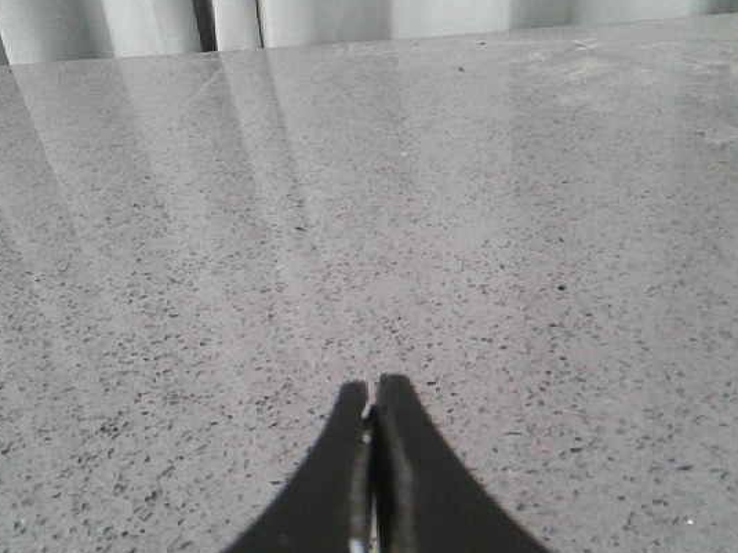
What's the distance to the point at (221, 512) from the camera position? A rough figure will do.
Approximately 0.19 meters.
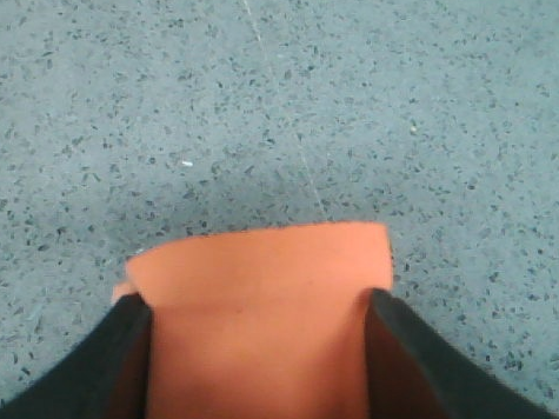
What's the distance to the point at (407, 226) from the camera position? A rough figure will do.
Approximately 0.20 meters.
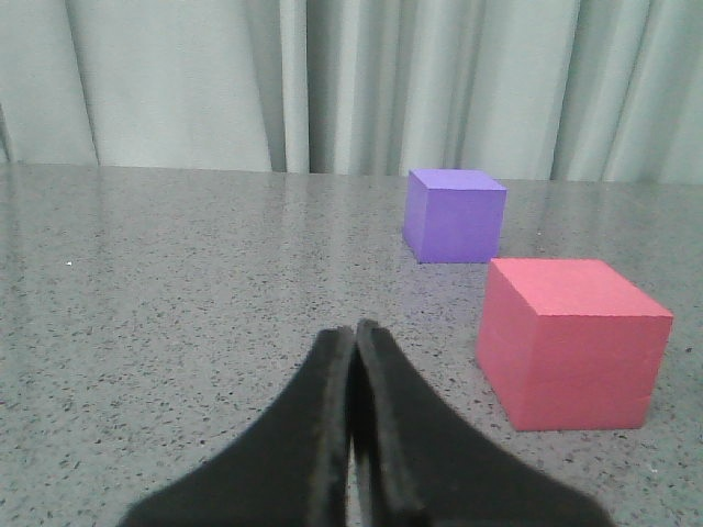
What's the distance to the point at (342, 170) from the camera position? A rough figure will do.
Approximately 0.67 meters.
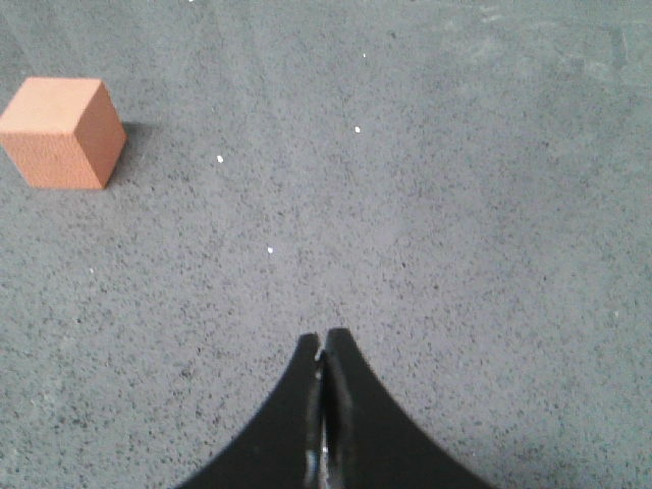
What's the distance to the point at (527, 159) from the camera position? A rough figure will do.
Approximately 0.41 meters.
